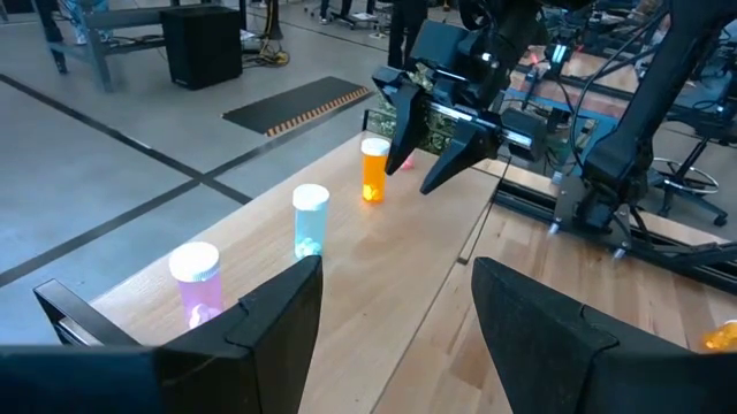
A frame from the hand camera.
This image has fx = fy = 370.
1. How much approach distance remains between the fingertips and the orange medicine bottle @ <374, 145>? Give it in centimetres.
26.4 cm
2. How deep is the pink bottle @ <196, 257> relative to the fingertips, in the gripper's pointing direction? Give it in centimetres.
9.3 cm
3. Do I correct left or right to get aligned with the pink bottle @ <196, 257>?
left
